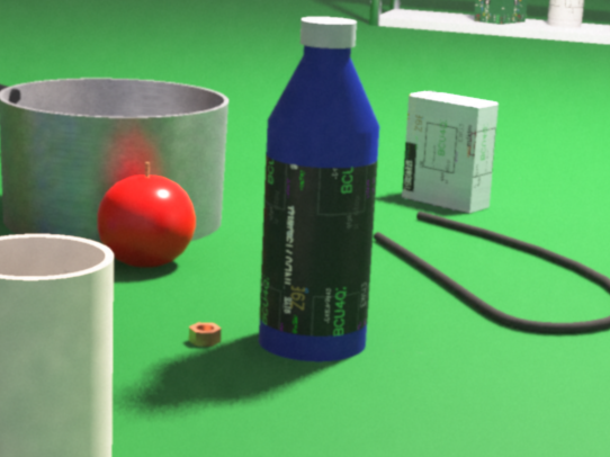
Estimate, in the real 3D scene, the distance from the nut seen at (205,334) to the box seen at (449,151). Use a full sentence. Measured point to point, the nut seen at (205,334) and the box seen at (449,151) are 39.1 cm apart.
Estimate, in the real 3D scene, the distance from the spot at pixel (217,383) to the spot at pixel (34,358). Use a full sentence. Measured point to point, the spot at pixel (217,383) and the spot at pixel (34,358) are 17.2 cm apart.
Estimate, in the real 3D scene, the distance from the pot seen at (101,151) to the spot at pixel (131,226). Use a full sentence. Measured point to point, the pot seen at (101,151) and the spot at pixel (131,226) are 7.6 cm apart.
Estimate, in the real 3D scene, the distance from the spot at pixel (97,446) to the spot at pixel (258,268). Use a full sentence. Measured point to point, the spot at pixel (97,446) and the spot at pixel (258,268) are 34.1 cm apart.
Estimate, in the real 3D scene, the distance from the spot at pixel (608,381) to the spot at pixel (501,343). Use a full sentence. Measured point to point, the spot at pixel (608,381) and the spot at pixel (501,343) are 7.3 cm apart.
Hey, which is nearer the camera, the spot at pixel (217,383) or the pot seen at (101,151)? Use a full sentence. Looking at the spot at pixel (217,383) and the pot seen at (101,151), the camera sits closer to the spot at pixel (217,383).
